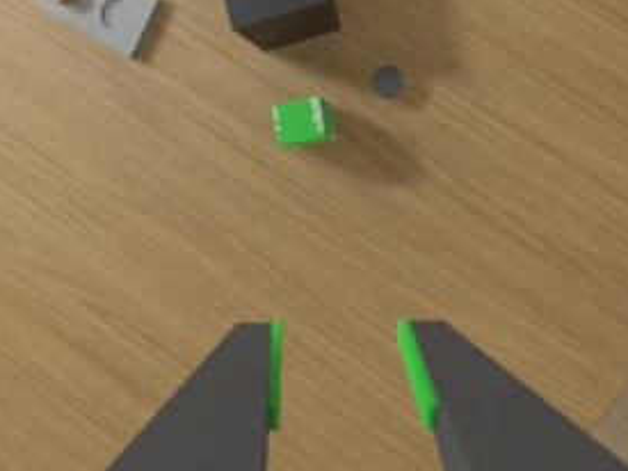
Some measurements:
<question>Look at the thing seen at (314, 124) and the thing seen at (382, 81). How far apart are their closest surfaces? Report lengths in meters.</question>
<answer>0.03</answer>
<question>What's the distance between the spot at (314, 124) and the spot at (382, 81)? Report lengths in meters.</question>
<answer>0.07</answer>
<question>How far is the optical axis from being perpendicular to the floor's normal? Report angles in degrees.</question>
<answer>79</answer>
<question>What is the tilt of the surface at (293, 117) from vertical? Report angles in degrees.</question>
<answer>90</answer>
